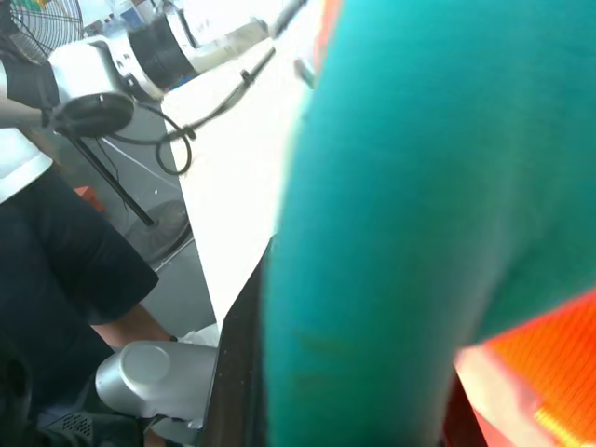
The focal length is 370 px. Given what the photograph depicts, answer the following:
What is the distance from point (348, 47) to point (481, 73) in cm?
2.7

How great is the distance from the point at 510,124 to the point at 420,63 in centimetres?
2.4

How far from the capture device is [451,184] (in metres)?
0.073

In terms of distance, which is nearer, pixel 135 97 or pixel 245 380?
pixel 245 380

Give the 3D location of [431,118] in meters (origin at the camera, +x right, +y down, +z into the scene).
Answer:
(0.027, -0.021, 0.072)

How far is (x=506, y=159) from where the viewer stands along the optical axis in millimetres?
77

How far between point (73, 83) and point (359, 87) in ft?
1.069

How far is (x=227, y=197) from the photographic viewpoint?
0.437 meters

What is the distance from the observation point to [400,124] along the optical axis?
0.235 ft

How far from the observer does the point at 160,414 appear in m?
0.409

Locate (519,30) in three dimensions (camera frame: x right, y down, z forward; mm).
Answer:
(46, -39, 74)

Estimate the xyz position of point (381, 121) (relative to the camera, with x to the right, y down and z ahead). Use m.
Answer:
(0.017, -0.020, 0.072)

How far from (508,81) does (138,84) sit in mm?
321

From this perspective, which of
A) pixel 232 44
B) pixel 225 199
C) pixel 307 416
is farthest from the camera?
pixel 225 199

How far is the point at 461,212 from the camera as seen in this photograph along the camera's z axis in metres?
0.073

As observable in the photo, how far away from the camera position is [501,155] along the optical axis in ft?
0.250

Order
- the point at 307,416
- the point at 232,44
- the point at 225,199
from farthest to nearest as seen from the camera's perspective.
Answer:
the point at 225,199
the point at 232,44
the point at 307,416

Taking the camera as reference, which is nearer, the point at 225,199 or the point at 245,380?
the point at 245,380

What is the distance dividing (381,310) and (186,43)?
0.311m

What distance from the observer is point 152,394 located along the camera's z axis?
39.5 centimetres

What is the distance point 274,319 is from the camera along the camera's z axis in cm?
6.8

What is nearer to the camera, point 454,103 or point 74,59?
point 454,103

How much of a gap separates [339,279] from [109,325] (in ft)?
2.871
